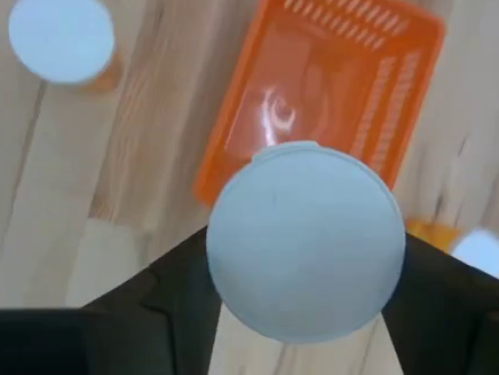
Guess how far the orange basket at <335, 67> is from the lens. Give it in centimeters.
About 27.0 centimeters.
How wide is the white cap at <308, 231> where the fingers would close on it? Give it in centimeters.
About 4.4 centimeters.
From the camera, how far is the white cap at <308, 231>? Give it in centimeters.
About 8.2 centimeters.
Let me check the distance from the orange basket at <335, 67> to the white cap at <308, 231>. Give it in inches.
About 8.4 inches.
